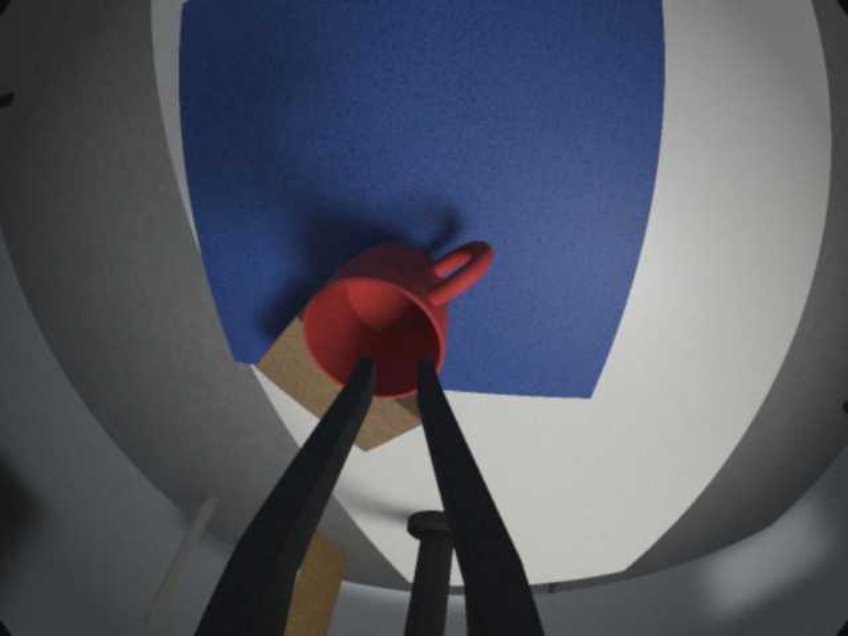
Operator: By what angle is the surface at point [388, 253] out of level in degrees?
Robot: 85°
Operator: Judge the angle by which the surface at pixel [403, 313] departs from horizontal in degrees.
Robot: 0°
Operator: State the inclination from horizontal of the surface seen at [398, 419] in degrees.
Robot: 0°
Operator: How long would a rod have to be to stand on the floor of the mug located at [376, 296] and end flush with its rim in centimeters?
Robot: 5.7 centimeters
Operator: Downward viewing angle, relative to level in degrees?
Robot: 58°
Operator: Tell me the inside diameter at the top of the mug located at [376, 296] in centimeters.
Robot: 7.1 centimeters
